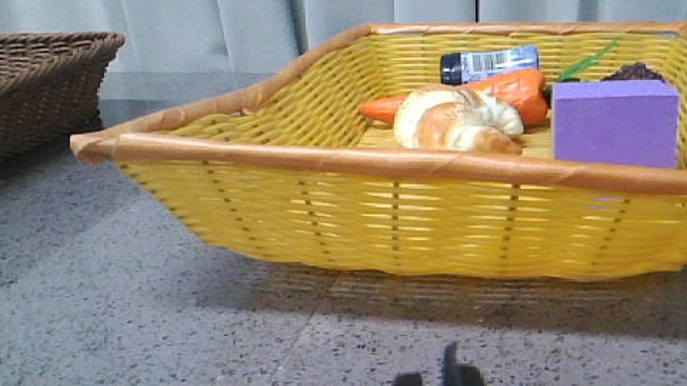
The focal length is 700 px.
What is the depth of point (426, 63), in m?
0.597
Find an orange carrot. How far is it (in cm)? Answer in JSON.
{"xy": [520, 87], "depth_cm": 51.0}
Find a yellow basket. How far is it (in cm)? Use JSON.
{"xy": [273, 169], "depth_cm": 27.2}
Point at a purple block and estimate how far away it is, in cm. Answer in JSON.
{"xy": [619, 120], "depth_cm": 34.6}
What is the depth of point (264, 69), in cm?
79.9
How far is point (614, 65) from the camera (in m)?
0.577
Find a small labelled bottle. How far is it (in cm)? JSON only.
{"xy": [466, 66], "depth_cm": 55.2}
